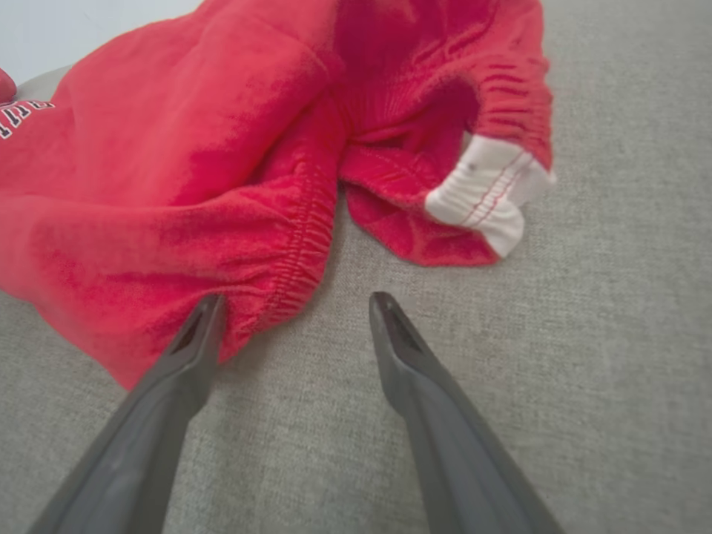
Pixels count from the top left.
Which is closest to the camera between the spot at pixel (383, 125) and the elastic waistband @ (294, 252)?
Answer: elastic waistband @ (294, 252)
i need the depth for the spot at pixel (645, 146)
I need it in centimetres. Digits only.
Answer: 14.7
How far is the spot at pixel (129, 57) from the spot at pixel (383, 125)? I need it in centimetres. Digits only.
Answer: 12.1
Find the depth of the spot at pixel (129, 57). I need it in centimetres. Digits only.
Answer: 15.8
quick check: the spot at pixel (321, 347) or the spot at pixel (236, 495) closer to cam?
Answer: spot at pixel (236, 495)
